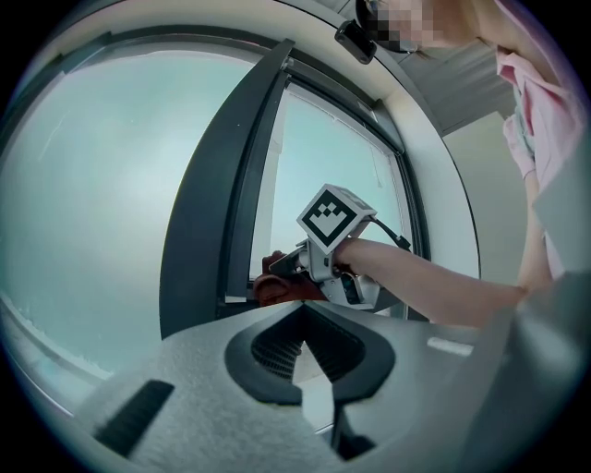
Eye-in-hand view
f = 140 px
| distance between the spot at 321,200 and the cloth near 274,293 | 0.16 meters |
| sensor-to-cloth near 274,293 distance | 0.21 meters |
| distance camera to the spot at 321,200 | 0.17 meters |
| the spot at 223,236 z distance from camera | 0.18 meters |
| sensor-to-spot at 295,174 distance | 0.41 meters |
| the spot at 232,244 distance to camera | 0.21 meters |
